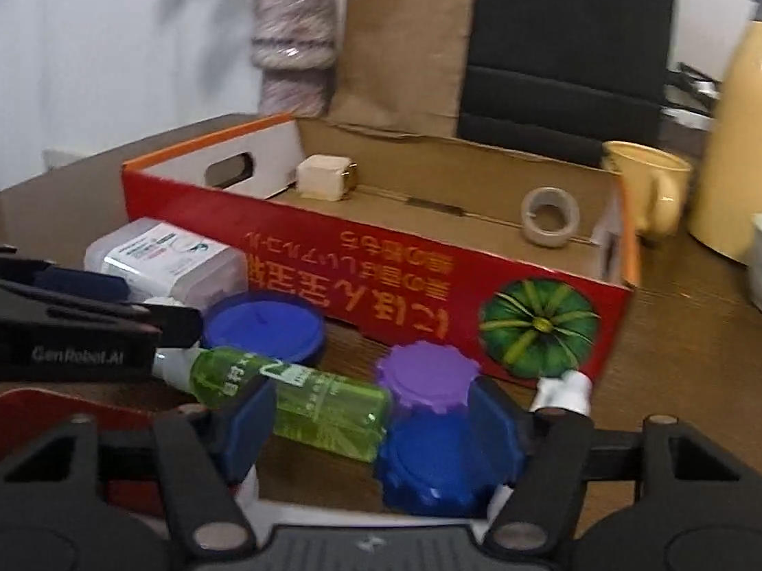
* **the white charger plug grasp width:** 0.056 m
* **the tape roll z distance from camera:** 0.428 m
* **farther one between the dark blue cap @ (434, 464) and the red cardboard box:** The red cardboard box
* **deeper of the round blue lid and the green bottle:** The round blue lid
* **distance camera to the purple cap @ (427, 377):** 0.237 m
